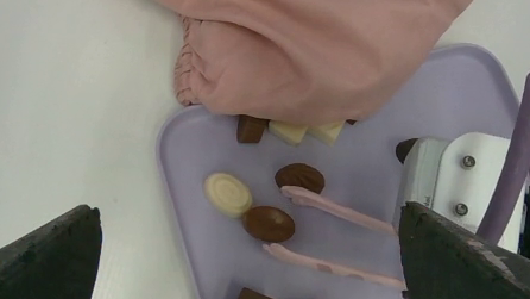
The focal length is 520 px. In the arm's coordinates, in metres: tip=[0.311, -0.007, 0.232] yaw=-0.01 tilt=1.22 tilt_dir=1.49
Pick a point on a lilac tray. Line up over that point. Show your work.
Lilac tray: pixel (455, 100)
Going straight down, the gripper lands at: (194, 277)
Offset right in the image ≈ 0.217 m
Offset up in the image ≈ 0.148 m
Image right, in the arm's axes = (cos(yaw), sin(yaw)) = (cos(-0.01), sin(-0.01)) = (1.000, -0.010)
Image up, in the arm's axes = (-sin(yaw), cos(yaw)) = (0.010, 1.000)
Move = offset right · image right + offset up · image up = 0.217 · (1.000, -0.010) + 0.148 · (0.010, 1.000) = (0.218, 0.146) m
New position = tip + move = (0.311, -0.007) + (0.218, 0.146) = (0.529, 0.139) m
Distance to move = √(0.218² + 0.146²) = 0.262 m
Lined up to begin with (within 0.02 m)? 0.262 ≥ 0.02, so no
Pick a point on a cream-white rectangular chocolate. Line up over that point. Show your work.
Cream-white rectangular chocolate: pixel (286, 130)
Going straight down, the gripper lands at: (194, 277)
Offset right in the image ≈ 0.064 m
Offset up in the image ≈ 0.105 m
Image right, in the arm's axes = (cos(yaw), sin(yaw)) = (cos(-0.01), sin(-0.01)) = (1.000, -0.010)
Image up, in the arm's axes = (-sin(yaw), cos(yaw)) = (0.010, 1.000)
Move = offset right · image right + offset up · image up = 0.064 · (1.000, -0.010) + 0.105 · (0.010, 1.000) = (0.065, 0.104) m
New position = tip + move = (0.311, -0.007) + (0.065, 0.104) = (0.376, 0.097) m
Distance to move = √(0.065² + 0.104²) = 0.123 m
Lined up to begin with (within 0.02 m)? 0.123 ≥ 0.02, so no
